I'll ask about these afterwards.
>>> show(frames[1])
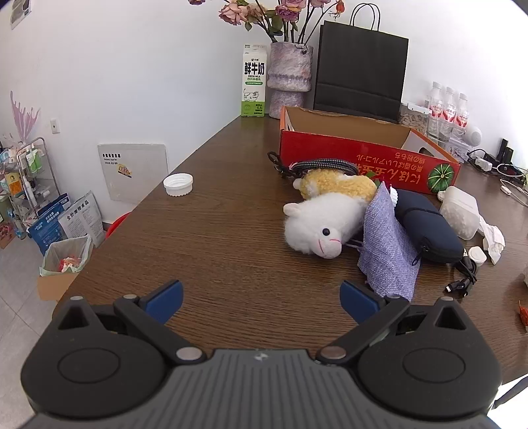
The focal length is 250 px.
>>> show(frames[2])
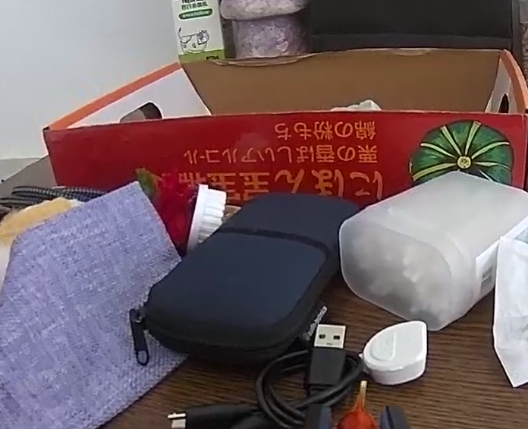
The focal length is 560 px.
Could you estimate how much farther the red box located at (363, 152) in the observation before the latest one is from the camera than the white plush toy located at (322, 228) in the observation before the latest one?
I'd say 125mm.
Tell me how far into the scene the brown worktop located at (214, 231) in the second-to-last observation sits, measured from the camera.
Approximately 263mm.
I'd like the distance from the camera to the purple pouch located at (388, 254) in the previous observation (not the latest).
The depth is 186mm.
